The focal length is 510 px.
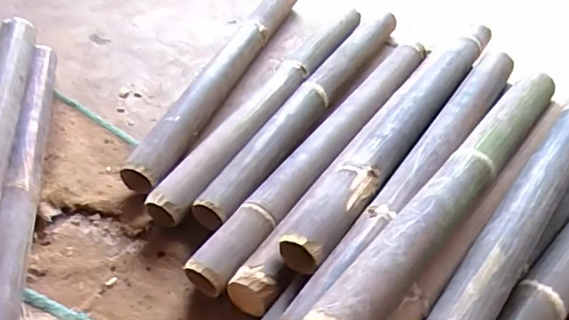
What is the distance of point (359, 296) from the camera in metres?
0.495

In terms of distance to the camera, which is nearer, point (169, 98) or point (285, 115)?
point (285, 115)

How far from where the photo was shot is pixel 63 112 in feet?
2.977

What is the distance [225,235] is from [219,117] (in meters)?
0.253

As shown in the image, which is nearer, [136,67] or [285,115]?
[285,115]

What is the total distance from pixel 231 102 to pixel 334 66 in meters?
0.212

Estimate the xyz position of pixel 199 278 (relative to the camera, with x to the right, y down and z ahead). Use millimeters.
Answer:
(-106, 149, 643)

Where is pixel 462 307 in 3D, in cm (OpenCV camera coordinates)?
(18.7, 15.5, 53.9)

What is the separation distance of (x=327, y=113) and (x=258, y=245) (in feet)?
0.982

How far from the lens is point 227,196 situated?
2.381 ft

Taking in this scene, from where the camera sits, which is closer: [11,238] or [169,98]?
[11,238]

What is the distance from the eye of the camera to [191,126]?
830 mm

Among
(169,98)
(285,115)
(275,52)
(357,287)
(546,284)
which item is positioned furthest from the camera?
(275,52)

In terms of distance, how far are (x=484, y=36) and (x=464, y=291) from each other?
1.925ft

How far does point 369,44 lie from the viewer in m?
1.044

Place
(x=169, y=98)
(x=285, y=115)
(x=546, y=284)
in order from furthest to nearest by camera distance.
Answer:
(x=169, y=98)
(x=285, y=115)
(x=546, y=284)

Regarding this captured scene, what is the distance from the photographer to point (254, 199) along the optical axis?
0.712 meters

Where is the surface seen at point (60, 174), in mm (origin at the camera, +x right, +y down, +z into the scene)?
(-347, 22, 792)

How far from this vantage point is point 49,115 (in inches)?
34.07

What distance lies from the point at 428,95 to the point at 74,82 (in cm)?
67.1

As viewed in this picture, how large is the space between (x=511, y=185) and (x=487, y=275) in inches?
7.46

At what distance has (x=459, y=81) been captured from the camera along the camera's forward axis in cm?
85.9

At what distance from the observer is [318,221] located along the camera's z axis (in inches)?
24.52
